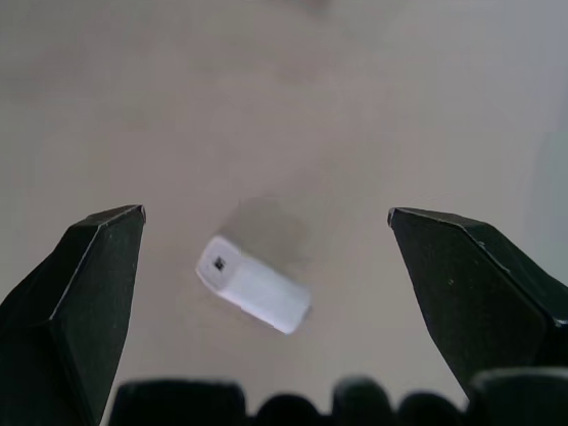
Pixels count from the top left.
(1) How far back from the lens is the white charger? Roughly is fine. Don't use digits.
Solution: Nineteen centimetres
(2) how long is the white charger actually, not in the image
Roughly is fine. Don't use digits.
Solution: Six centimetres
